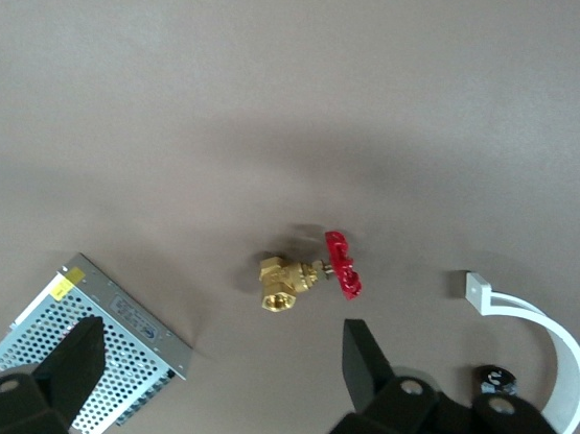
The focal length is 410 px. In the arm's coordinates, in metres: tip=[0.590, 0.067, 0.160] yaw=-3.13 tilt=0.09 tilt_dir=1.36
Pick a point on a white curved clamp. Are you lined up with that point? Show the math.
White curved clamp: pixel (560, 412)
Going straight down, the gripper lands at: (240, 229)
Offset right in the picture: about 0.269 m
Offset up in the picture: about -0.163 m
Picture right, in the arm's axes = (cos(yaw), sin(yaw)) = (cos(-3.13), sin(-3.13)) = (-1.000, -0.012)
Picture up, in the arm's axes = (-sin(yaw), cos(yaw)) = (0.012, -1.000)
Move = offset right * picture right + offset up * picture up = 0.269 * (-1.000, -0.012) + (-0.163) * (0.012, -1.000) = (-0.271, 0.160) m
Target = tip + move = (0.590, 0.067) + (-0.271, 0.160) = (0.319, 0.227) m
Distance to move = sqrt((-0.271)^2 + 0.160^2) = 0.315 m
Lined up (within 0.02 m)? 0.315 >= 0.02, so no
